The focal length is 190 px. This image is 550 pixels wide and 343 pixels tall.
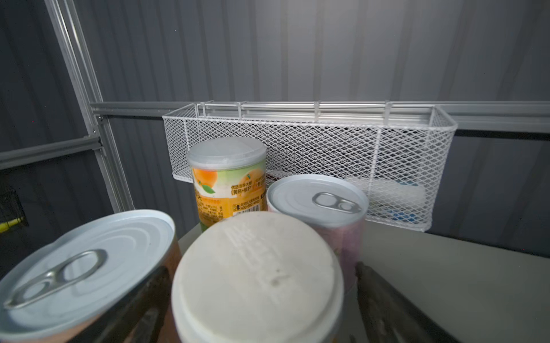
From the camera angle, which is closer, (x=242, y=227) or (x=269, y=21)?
(x=242, y=227)

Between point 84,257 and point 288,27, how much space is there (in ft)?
1.158

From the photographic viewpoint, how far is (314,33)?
29.6cm

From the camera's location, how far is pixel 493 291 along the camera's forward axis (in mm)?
140

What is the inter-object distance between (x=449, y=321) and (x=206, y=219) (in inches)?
7.36

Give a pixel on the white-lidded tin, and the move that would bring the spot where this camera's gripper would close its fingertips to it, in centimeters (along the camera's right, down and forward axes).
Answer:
(255, 276), offset (-0.2, -1.3, -2.4)

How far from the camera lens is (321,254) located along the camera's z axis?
79 millimetres

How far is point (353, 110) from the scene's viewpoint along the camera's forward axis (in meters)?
0.286

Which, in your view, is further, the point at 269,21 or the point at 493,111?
the point at 269,21

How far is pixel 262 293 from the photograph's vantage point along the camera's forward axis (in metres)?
0.065

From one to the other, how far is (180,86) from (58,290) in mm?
435

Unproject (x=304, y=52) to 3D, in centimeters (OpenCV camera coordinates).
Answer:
(6.4, -17.3, 31.0)

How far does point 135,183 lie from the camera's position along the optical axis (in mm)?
654

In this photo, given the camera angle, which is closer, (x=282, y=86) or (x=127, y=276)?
(x=127, y=276)

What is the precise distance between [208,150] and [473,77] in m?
0.330

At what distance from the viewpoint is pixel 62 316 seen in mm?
74

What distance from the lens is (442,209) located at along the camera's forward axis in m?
0.300

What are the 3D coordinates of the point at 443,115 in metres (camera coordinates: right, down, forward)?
(0.198, -0.054, 0.213)
